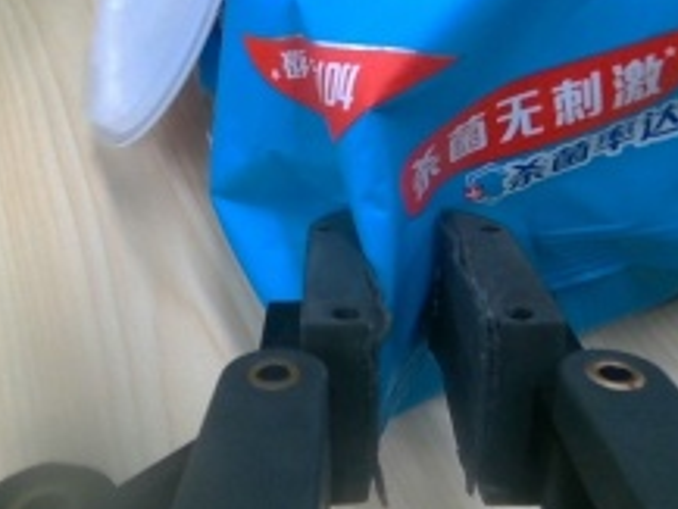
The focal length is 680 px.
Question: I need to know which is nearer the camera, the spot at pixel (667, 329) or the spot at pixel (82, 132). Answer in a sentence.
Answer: The nearer to the camera, of the spot at pixel (667, 329) and the spot at pixel (82, 132), is the spot at pixel (667, 329).

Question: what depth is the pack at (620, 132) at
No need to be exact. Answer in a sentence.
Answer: The distance between the lens and the pack at (620, 132) is 10 cm.

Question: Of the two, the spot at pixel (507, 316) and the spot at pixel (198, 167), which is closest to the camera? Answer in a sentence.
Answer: In the depth comparison of the spot at pixel (507, 316) and the spot at pixel (198, 167), the closer one is the spot at pixel (507, 316).

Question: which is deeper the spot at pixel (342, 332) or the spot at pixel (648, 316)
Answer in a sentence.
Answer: Of the spot at pixel (342, 332) and the spot at pixel (648, 316), the one farther from the camera is the spot at pixel (648, 316).

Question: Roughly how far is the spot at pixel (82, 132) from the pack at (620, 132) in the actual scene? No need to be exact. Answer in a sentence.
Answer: Between the spot at pixel (82, 132) and the pack at (620, 132), the distance is 15 cm.

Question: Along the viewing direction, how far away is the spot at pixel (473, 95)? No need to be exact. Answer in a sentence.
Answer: The estimated depth of the spot at pixel (473, 95) from the camera is 9 cm.

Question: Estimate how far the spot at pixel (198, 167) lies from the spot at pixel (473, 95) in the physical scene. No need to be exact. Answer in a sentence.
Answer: The estimated distance from the spot at pixel (198, 167) to the spot at pixel (473, 95) is 10 cm.

